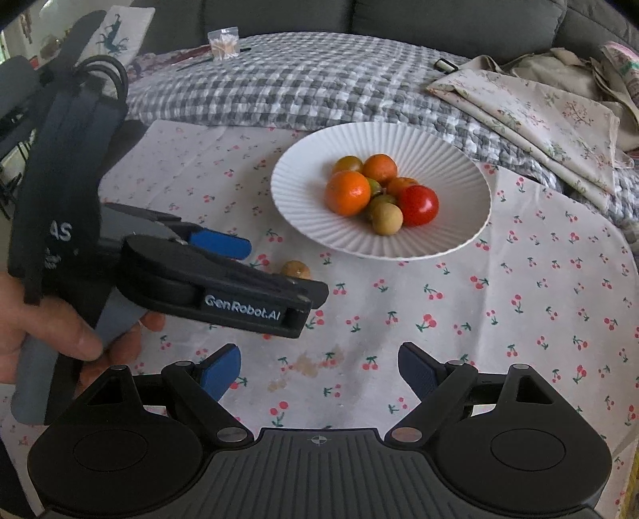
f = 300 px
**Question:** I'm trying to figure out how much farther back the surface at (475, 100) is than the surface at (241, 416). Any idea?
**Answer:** About 11.9 cm.

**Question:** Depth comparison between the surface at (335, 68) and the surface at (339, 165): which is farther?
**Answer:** The surface at (335, 68).

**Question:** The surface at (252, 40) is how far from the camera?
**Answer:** About 65.8 cm.

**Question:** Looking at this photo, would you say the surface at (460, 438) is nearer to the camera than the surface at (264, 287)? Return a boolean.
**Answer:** True

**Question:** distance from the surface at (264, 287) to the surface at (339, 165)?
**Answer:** About 20.2 cm.

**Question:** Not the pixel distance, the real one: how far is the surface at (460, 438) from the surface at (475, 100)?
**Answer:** About 41.2 cm.

